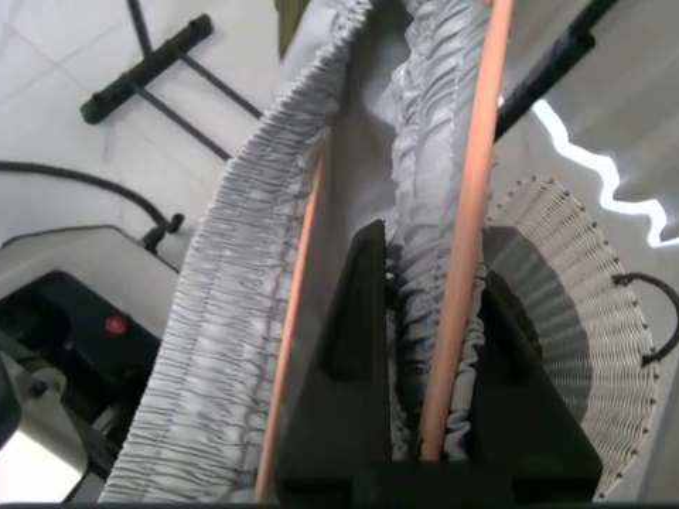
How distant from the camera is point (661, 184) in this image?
1.247 meters

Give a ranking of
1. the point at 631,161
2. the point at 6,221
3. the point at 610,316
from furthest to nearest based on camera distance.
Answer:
the point at 631,161, the point at 6,221, the point at 610,316

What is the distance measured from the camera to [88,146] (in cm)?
107.1

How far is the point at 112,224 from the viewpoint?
103.5 centimetres

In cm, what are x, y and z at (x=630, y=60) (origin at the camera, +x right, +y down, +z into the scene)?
(71.1, -47.6, 105.4)

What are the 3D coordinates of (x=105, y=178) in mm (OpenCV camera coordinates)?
(-528, -172, 1060)

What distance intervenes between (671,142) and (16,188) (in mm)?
1587

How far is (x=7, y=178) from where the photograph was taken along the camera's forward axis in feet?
3.332

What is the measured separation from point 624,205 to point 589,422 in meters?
0.876

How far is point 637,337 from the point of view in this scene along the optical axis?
2.305 ft

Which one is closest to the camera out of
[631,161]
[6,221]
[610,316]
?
[610,316]

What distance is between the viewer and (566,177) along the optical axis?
1329mm

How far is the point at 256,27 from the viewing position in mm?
1247

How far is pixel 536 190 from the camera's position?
2.540 ft

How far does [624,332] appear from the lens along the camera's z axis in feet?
2.388

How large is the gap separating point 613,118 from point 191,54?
3.754ft

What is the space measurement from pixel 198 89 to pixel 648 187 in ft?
4.242

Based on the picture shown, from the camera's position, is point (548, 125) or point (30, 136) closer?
point (30, 136)

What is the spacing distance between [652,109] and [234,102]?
107.6 centimetres

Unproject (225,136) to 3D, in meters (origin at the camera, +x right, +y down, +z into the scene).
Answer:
(-0.277, -0.292, 1.138)

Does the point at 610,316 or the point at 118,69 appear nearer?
the point at 610,316

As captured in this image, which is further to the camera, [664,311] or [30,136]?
[664,311]

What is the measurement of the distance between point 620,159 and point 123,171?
1348 mm
